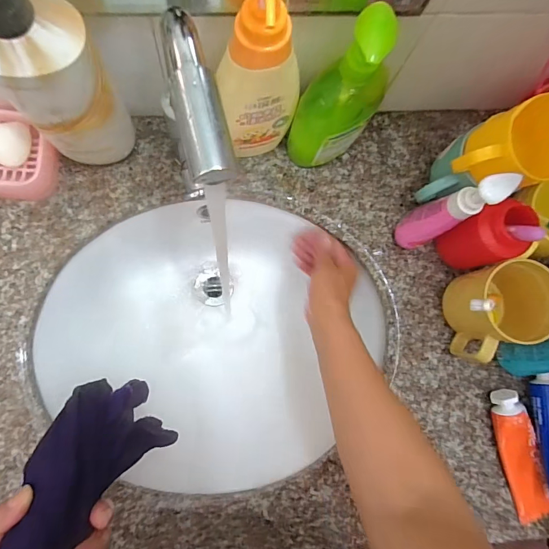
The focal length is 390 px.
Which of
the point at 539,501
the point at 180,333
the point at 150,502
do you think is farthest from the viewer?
the point at 180,333

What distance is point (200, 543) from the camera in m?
0.414

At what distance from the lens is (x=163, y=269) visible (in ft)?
1.914

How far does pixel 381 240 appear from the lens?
489mm

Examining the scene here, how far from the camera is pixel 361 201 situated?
49.3cm

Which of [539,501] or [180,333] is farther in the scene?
[180,333]

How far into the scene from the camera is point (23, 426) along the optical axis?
1.343ft

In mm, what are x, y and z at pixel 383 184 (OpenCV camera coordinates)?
(136, -112, 500)

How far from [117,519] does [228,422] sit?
7.58 inches

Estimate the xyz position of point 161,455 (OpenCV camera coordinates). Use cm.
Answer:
(-15.7, 25.1, 52.6)

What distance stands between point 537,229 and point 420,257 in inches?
5.25

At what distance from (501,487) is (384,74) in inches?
18.80

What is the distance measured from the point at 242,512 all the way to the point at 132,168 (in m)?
0.416

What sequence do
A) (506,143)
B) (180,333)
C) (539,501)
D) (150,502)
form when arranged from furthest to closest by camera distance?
(180,333) → (539,501) → (150,502) → (506,143)

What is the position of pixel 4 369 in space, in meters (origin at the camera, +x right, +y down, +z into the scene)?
(-0.300, 0.106, 0.415)

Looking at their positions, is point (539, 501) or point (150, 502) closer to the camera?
point (150, 502)

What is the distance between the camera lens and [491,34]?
0.480m

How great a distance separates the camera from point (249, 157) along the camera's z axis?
48.1 centimetres

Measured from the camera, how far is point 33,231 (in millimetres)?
437

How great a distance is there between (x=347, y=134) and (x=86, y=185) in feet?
0.998

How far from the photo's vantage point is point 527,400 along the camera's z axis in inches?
18.82

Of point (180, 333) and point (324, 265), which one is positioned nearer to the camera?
point (324, 265)

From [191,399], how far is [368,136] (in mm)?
439
